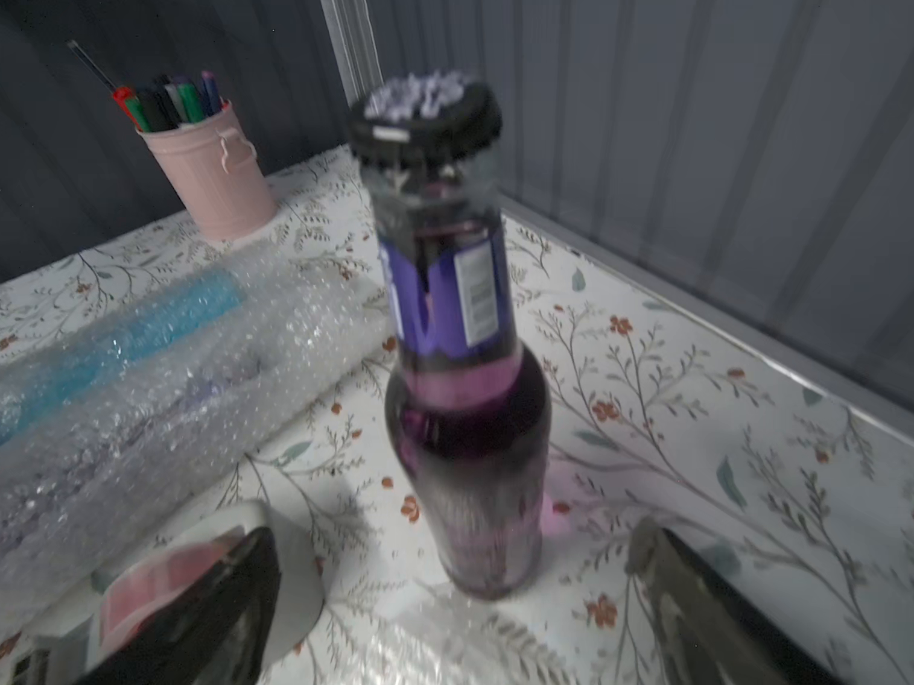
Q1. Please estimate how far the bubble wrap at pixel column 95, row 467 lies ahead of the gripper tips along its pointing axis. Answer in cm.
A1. About 9.3 centimetres.

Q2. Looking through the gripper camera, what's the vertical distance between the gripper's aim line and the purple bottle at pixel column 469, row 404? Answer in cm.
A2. 2.5 centimetres up.

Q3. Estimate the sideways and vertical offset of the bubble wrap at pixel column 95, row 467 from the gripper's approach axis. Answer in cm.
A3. 19.4 centimetres to the left, 7.0 centimetres down.

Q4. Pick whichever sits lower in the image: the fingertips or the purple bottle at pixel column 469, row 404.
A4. The fingertips.

